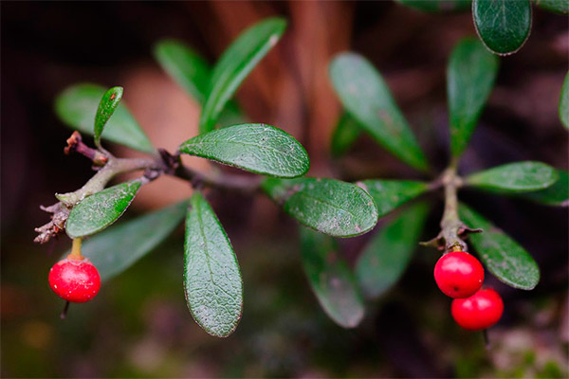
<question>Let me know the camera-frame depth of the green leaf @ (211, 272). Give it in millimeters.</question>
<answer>The depth is 117mm.</answer>
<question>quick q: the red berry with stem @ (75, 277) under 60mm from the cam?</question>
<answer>no</answer>
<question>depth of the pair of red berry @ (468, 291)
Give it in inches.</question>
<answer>Depth: 4.3in.</answer>
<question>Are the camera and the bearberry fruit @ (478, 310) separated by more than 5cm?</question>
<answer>yes</answer>
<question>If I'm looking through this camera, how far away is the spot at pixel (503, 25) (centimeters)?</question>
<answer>About 11.7cm from the camera.</answer>
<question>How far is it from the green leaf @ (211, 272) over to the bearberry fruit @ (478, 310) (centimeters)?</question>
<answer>Just about 4.2cm.</answer>
